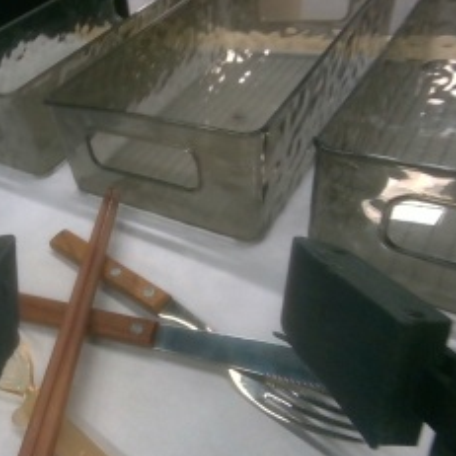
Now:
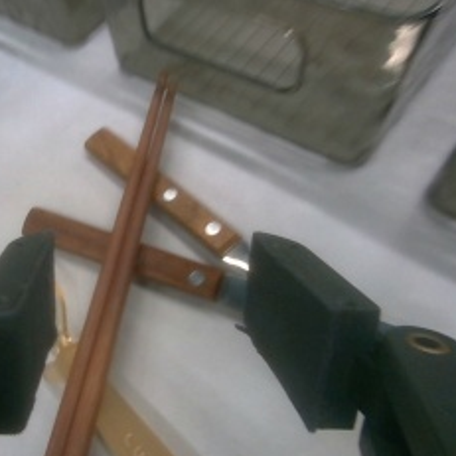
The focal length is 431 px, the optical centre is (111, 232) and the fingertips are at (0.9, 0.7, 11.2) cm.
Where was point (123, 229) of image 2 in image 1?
[78, 297]
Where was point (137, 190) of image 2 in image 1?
[89, 269]
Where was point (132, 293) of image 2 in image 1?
[86, 348]
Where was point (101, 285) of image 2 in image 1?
[60, 340]
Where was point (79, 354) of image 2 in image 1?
[41, 395]
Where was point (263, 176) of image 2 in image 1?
[189, 255]
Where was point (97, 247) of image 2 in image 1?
[58, 314]
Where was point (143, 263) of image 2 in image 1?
[94, 322]
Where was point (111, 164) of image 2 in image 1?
[70, 255]
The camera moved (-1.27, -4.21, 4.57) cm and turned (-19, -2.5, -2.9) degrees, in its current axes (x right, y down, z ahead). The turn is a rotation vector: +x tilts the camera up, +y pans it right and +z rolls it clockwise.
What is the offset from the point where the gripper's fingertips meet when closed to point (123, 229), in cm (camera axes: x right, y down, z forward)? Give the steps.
Match in image 1: (78, 297)
Lens distortion: small
Without the rotation = (78, 297) rotated by (19, 2.5, 2.9) degrees = (97, 151)
Parallax in y = 151 − 229 = -78 px
Pixels from centre = 151 − 232 = -81 px
Depth = (focal length × move down − pixels from centre × move ahead) / parallax = (431 × (-4.21) − (-81) × 4.57) / (-78) = (-1814.51 − (-370.17)) / (-78) = -1444.34 / (-78) = 18.5 cm
Right of the camera = (x − centre x) × depth / focal length = (123 − 111) × 18.5 / 431 = 0.5 cm
Down from the camera = (y − centre y) × depth / focal length = (229 − 232) × 18.5 / 431 = -0.1 cm
Offset = (right, down, depth) − fingertips = (0.5, -0.1, 18.5) − (0.9, 0.7, 11.2) = (-0.4, -0.8, 7.3) cm
Between the fingers? no
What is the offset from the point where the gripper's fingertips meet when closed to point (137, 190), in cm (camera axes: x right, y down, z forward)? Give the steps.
Match in image 1: (89, 269)
Lens distortion: small
Without the rotation = (89, 269) rotated by (19, 2.5, 2.9) degrees = (109, 123)
Parallax in y = 123 − 190 = -67 px
Pixels from centre = 123 − 232 = -109 px
Depth = (focal length × move down − pixels from centre × move ahead) / parallax = (431 × (-4.21) − (-109) × 4.57) / (-67) = (-1814.51 − (-498.13)) / (-67) = -1316.38 / (-67) = 19.6 cm
Right of the camera = (x − centre x) × depth / focal length = (137 − 111) × 19.6 / 431 = 1.2 cm
Down from the camera = (y − centre y) × depth / focal length = (190 − 232) × 19.6 / 431 = -1.9 cm
Offset = (right, down, depth) − fingertips = (1.2, -1.9, 19.6) − (0.9, 0.7, 11.2) = (0.3, -2.6, 8.4) cm
Between the fingers? no
